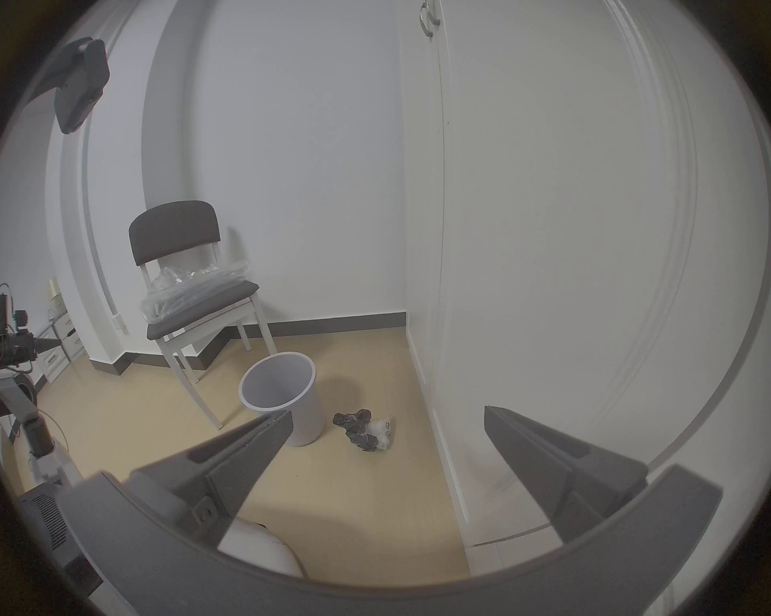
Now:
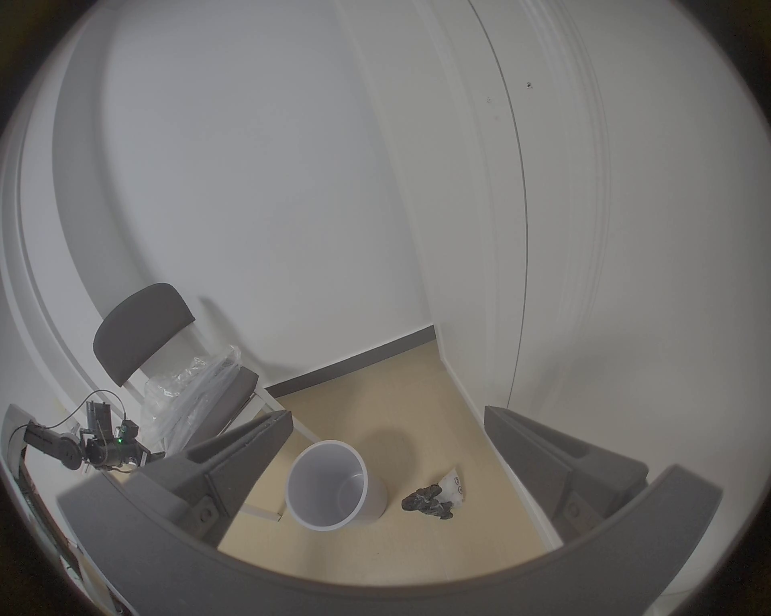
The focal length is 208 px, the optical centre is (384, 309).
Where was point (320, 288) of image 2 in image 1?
[327, 249]
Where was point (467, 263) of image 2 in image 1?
[425, 227]
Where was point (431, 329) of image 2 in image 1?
[404, 315]
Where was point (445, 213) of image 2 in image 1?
[420, 196]
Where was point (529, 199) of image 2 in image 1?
[445, 175]
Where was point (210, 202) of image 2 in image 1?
[266, 157]
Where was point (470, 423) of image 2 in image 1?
[415, 390]
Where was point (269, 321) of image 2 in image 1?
[277, 264]
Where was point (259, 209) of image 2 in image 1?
[301, 174]
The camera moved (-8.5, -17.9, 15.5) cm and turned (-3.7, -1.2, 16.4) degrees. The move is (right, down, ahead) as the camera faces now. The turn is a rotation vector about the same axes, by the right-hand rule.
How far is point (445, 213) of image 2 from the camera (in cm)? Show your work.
In image 1: (420, 196)
Lens distortion: too large to triangulate
Depth ~ 30.8 cm
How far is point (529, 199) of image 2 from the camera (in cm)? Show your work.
In image 1: (445, 175)
Lens distortion: too large to triangulate
Depth ~ 14.3 cm
